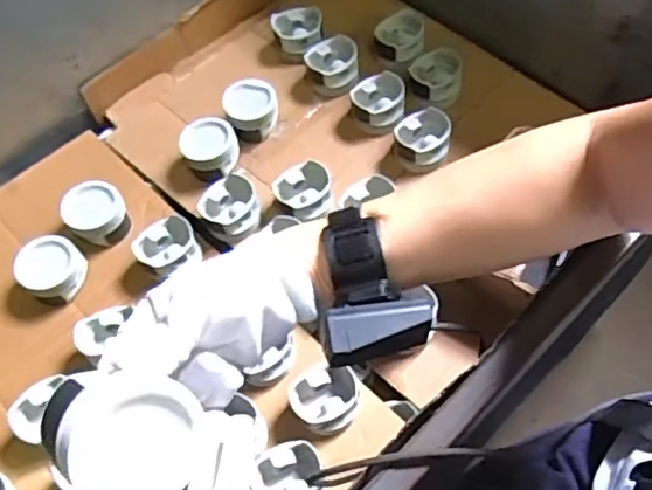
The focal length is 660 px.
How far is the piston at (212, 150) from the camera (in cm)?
90.4
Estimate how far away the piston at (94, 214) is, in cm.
86.1
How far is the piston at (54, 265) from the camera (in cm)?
82.6
